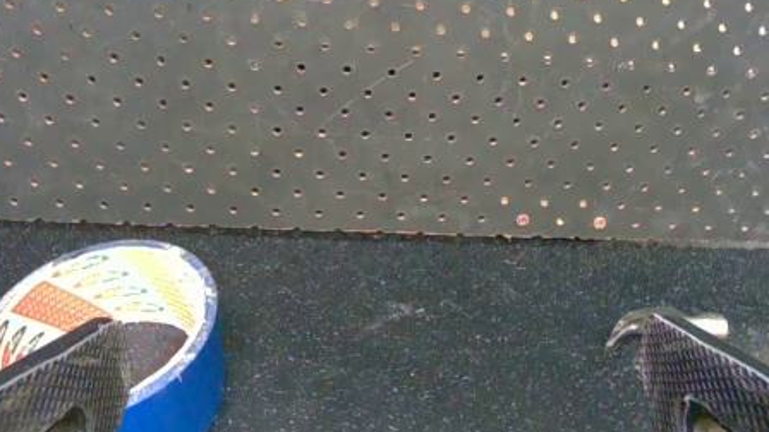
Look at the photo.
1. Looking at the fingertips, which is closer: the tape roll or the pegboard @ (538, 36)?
tape roll
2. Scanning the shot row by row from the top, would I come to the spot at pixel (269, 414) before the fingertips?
no
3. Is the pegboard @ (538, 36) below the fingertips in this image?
no
